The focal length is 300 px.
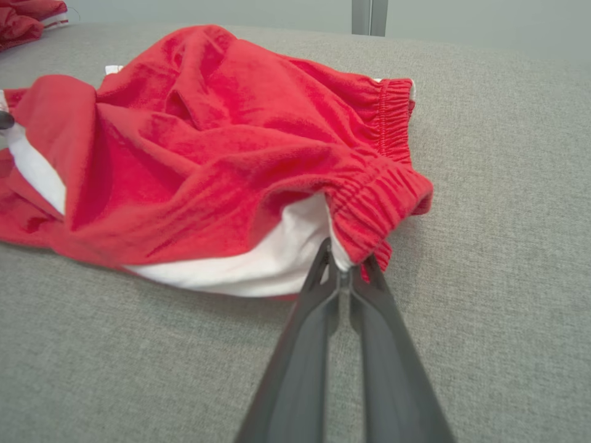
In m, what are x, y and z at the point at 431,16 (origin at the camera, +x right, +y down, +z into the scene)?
(0.243, -0.368, 0.509)

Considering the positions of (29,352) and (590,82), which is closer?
(29,352)

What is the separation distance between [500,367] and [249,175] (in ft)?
0.414

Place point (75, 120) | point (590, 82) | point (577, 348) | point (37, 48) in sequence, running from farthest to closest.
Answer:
1. point (37, 48)
2. point (590, 82)
3. point (75, 120)
4. point (577, 348)

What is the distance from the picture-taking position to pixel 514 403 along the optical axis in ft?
0.334

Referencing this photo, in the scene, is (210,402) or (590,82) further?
(590,82)

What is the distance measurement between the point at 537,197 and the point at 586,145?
7.2 centimetres

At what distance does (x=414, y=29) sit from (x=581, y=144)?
1.557 ft

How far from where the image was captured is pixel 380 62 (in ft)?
0.860

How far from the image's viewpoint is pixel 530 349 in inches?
4.36

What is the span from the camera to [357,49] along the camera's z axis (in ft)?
0.936

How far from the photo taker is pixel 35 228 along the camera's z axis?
173 mm

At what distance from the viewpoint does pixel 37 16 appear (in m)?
0.388

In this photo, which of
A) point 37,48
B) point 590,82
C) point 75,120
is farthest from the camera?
point 37,48

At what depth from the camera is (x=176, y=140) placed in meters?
0.151

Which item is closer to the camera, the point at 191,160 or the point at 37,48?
the point at 191,160

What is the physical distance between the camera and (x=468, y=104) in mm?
209

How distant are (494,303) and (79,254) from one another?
0.196 m

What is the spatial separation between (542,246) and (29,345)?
9.55 inches

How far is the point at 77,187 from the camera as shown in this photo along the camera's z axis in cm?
15.2

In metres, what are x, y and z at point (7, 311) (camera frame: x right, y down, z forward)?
(-0.136, 0.043, 0.155)

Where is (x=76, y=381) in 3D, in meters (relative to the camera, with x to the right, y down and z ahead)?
(-0.090, 0.066, 0.133)

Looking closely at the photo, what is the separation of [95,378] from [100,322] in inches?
0.91
